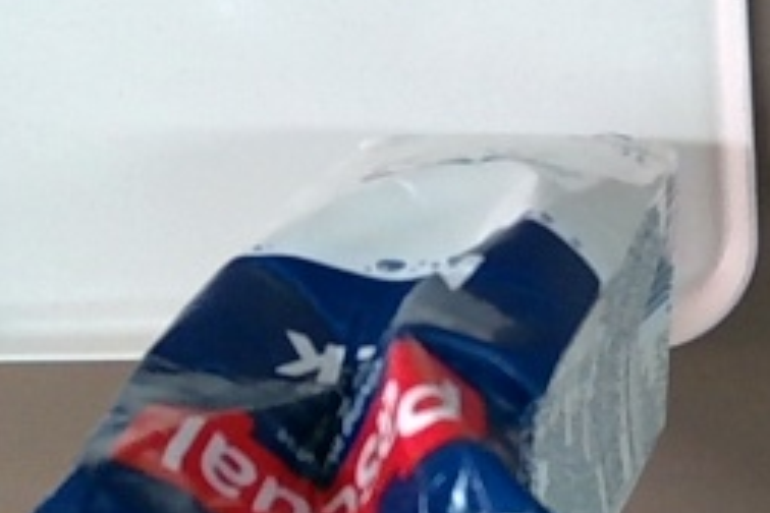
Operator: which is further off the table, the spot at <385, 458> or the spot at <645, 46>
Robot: The spot at <385, 458> is higher.
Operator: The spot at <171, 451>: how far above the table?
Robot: It's 25 cm up.
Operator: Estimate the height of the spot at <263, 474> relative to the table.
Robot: Its height is 25 cm.
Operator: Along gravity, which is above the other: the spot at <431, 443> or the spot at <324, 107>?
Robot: The spot at <431, 443> is higher.
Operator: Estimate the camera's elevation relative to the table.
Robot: It's 34 cm up.
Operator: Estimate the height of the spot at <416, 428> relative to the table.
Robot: It's 25 cm up.
